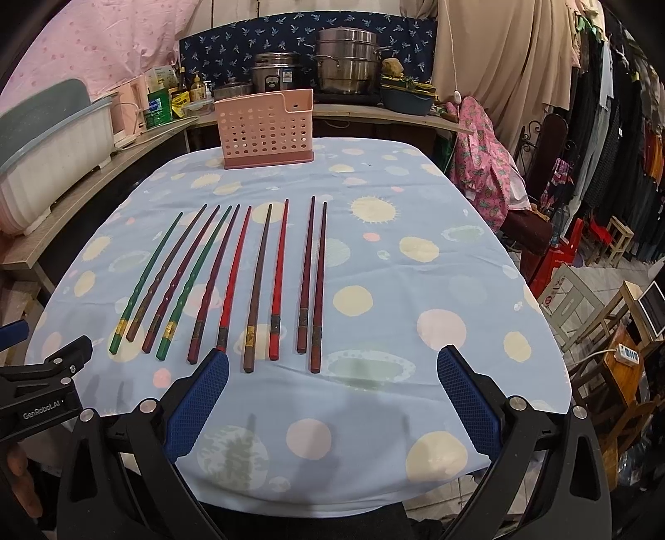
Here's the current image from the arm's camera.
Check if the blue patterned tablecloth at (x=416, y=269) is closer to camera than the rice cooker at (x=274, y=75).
yes
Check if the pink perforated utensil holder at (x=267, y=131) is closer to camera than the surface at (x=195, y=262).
no
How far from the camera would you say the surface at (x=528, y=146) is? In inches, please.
39.4 inches or so.
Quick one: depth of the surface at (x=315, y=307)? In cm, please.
It's roughly 22.8 centimeters from the lens.
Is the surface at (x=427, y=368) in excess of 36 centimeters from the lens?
no
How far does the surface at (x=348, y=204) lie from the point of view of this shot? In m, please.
It's about 0.351 meters away.
